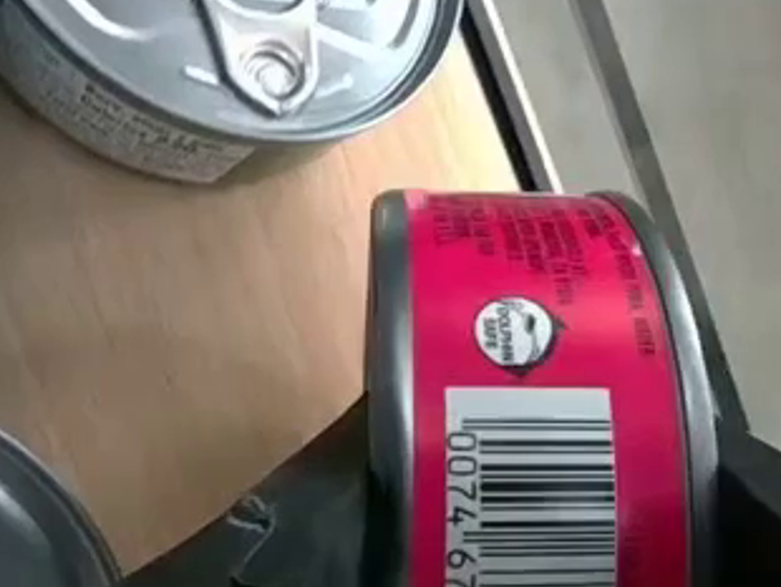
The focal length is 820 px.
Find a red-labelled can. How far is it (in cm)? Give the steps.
Pixel: (540, 386)
Opposite edges: (374, 472), (711, 472)
Size in the image = 711 - 374 = 337 px
Real size: about 3.3 cm
Depth = focal length * real size / size in the image = 820 * 3.3 / 337 = 8.0 cm
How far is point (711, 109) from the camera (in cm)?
168.3
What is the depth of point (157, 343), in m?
0.15
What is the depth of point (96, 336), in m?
0.14
